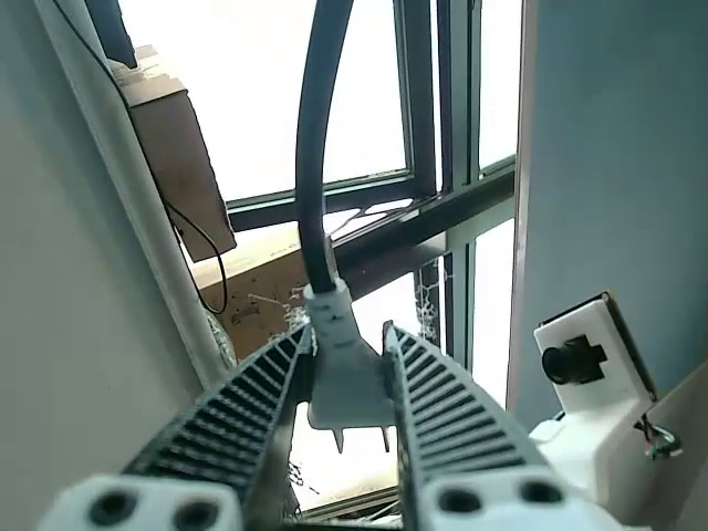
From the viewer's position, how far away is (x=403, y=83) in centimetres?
82.5

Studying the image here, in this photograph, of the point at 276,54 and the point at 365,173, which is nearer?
the point at 276,54

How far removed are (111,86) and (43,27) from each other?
0.192 ft

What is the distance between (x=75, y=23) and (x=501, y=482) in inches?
16.94

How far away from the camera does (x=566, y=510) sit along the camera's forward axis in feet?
0.23

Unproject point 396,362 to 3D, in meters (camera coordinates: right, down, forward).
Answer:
(0.010, 0.022, 0.115)

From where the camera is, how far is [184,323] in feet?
1.64

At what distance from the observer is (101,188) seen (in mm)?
440

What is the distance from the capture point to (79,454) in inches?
21.17

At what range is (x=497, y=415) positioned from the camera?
3.64 inches

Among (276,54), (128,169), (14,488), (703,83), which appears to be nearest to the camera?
(128,169)

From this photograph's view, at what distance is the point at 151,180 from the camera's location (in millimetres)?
437

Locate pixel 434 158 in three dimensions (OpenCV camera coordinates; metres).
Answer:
(0.144, -0.195, 0.907)

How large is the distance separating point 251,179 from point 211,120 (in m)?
0.12

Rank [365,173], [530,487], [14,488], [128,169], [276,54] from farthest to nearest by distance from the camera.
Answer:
[365,173]
[276,54]
[14,488]
[128,169]
[530,487]

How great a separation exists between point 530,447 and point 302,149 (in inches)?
2.86

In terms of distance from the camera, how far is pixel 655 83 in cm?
63.1

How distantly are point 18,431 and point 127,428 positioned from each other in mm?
105

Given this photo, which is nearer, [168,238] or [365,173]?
[168,238]

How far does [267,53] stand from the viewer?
0.73 m

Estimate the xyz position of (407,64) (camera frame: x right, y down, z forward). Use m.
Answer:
(0.084, -0.323, 0.802)

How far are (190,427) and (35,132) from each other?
15.92 inches

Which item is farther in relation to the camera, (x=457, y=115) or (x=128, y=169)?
(x=457, y=115)
